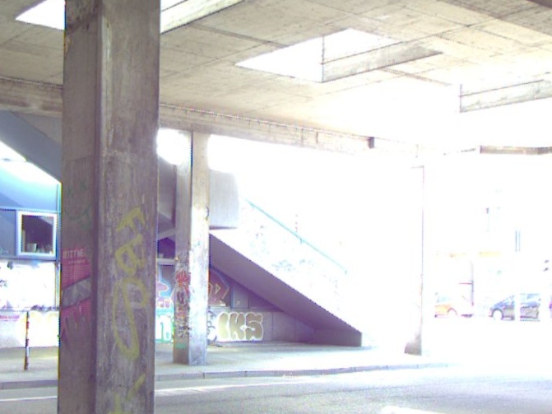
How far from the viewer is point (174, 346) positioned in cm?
1585

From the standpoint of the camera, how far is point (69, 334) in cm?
514

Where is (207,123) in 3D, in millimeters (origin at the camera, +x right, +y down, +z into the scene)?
(-1404, -1593, 16463)

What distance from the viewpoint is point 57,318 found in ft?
17.4

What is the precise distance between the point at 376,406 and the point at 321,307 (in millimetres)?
11120

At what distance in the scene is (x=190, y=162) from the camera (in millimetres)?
16142

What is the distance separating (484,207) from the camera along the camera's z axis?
57578 mm

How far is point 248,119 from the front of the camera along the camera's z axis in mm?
17209

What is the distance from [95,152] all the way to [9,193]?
42.2 ft

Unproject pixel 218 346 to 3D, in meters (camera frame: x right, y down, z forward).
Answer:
(-1.30, 3.02, 18.42)

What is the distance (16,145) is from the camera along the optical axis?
1558 cm

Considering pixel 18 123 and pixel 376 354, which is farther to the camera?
pixel 376 354

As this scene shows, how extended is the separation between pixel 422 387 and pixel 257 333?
9.42m

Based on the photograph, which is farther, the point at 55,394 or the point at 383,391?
the point at 383,391

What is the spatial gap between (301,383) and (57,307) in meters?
8.00

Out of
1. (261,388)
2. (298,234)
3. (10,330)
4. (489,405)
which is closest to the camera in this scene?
(489,405)

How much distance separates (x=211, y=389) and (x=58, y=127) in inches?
268

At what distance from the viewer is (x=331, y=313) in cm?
2150

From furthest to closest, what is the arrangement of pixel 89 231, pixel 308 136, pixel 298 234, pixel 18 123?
1. pixel 298 234
2. pixel 308 136
3. pixel 18 123
4. pixel 89 231

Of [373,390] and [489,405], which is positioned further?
[373,390]

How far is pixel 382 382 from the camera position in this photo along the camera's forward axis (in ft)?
43.9

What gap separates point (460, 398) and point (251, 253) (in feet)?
28.9

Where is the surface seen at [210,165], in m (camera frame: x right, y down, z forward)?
(-1.41, -0.83, 17.26)
